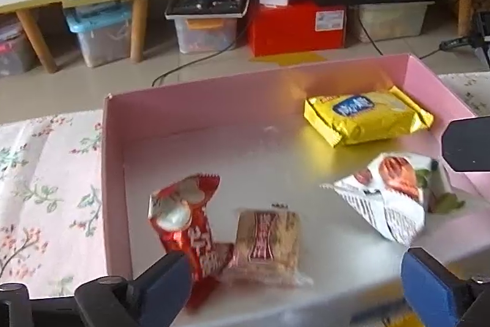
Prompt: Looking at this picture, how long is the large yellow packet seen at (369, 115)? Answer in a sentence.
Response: The longest measurement of the large yellow packet seen at (369, 115) is around 88mm.

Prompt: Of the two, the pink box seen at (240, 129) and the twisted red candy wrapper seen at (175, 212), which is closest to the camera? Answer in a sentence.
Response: From the camera's viewpoint, the closer of the pink box seen at (240, 129) and the twisted red candy wrapper seen at (175, 212) is the twisted red candy wrapper.

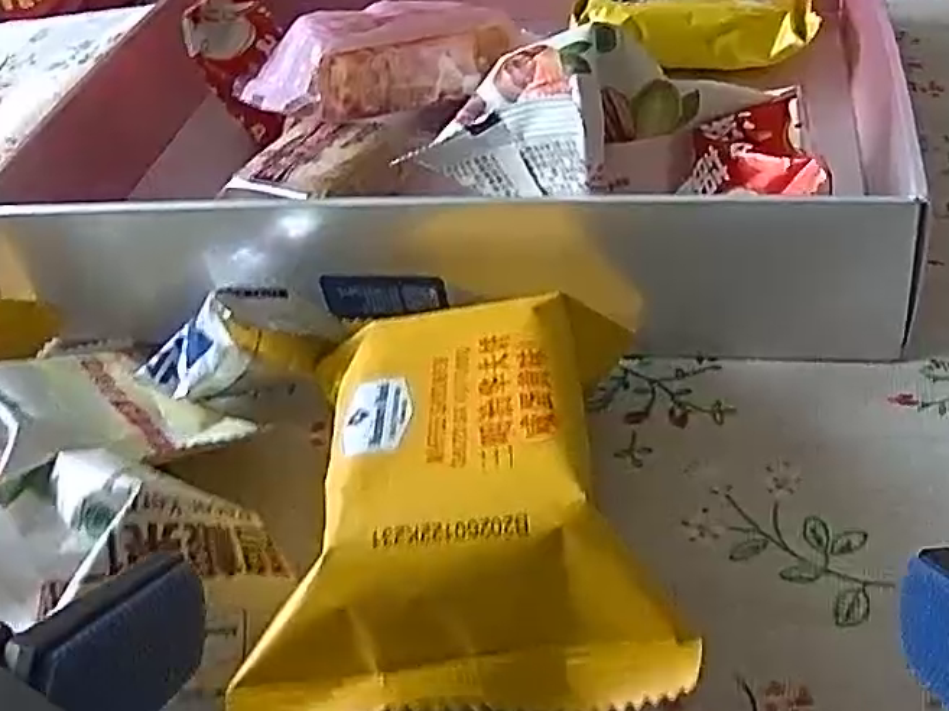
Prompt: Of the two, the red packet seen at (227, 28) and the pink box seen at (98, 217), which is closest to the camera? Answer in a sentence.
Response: From the camera's viewpoint, the closer of the red packet seen at (227, 28) and the pink box seen at (98, 217) is the pink box.

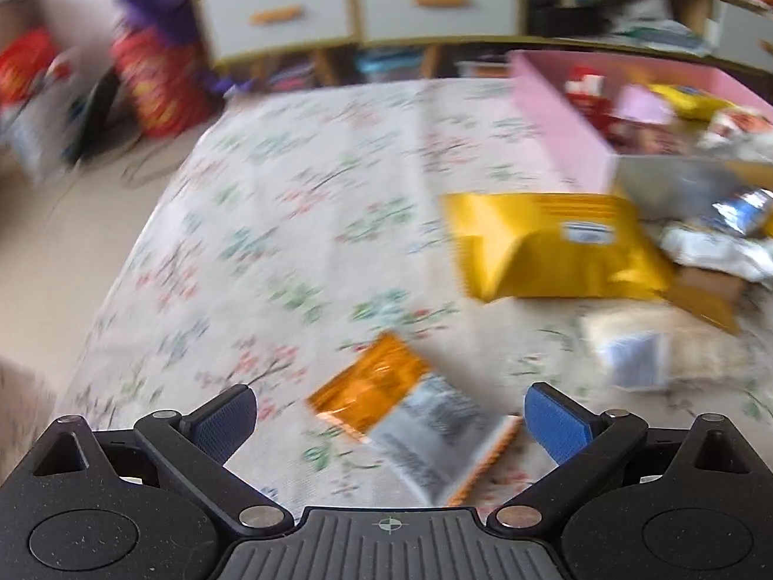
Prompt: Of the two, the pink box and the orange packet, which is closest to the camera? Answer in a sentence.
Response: From the camera's viewpoint, the closer of the pink box and the orange packet is the orange packet.

